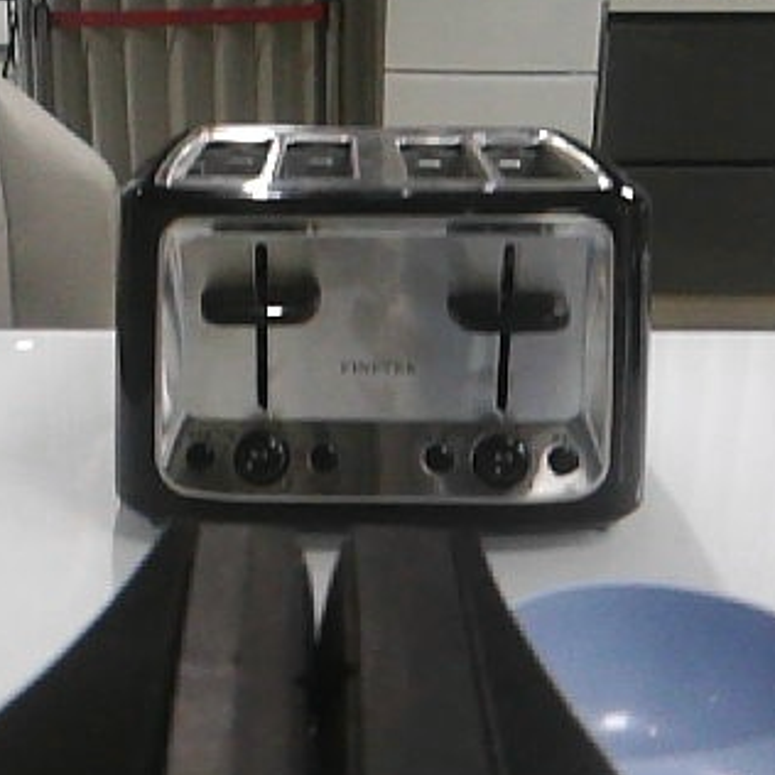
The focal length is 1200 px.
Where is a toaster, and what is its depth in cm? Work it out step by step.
Pixel: (383, 322)
Opposite edges: (118, 324), (646, 330)
Size in pixels = sqrt((646 - 118)**2 + (330 - 324)**2) = 528 px
Physical size ~ 25.1 cm
Depth = focal length * physical size / size in pixels = 1200 * 25.1 / 528 = 57.0 cm
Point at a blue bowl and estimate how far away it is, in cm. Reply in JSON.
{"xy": [744, 727], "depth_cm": 42.5}
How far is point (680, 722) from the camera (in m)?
0.434
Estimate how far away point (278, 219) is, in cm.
55.4
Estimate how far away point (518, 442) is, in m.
0.579
